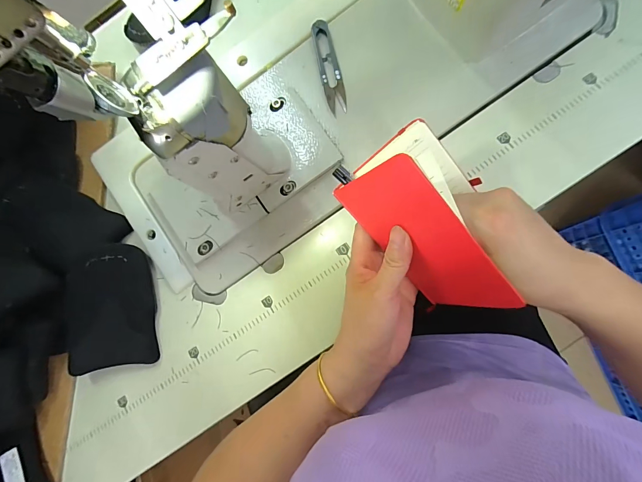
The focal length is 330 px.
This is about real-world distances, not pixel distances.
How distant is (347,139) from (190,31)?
20.3 cm

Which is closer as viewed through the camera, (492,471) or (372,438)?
(492,471)

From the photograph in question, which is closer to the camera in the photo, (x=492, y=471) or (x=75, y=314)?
(x=492, y=471)

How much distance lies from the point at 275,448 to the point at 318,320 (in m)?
0.120

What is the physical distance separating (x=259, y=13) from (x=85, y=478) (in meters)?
0.573

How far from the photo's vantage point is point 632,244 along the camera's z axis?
0.671m

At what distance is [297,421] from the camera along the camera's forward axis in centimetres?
28.2

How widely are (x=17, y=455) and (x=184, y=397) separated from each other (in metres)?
0.182

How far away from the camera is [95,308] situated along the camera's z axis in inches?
14.01

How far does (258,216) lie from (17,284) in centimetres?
25.7

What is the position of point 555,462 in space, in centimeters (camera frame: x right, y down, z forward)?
(11.5, 10.9, 16.1)

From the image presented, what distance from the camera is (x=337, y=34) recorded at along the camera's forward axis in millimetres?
360

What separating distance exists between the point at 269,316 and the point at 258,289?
0.031 m

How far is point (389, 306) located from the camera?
25.4 centimetres

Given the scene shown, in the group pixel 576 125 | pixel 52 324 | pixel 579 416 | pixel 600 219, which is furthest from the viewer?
pixel 600 219

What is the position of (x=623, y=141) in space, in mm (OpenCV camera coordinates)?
(287, -94, 310)

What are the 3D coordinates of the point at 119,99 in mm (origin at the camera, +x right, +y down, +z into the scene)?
(-112, -78, 182)

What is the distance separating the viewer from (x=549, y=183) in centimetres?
32.3

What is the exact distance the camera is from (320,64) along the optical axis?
1.184 feet

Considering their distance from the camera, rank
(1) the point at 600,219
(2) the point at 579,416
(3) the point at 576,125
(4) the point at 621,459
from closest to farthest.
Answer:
1. (4) the point at 621,459
2. (2) the point at 579,416
3. (3) the point at 576,125
4. (1) the point at 600,219

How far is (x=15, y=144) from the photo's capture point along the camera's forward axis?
0.365 m

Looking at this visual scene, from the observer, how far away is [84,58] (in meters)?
0.149

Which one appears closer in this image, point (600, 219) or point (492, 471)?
point (492, 471)
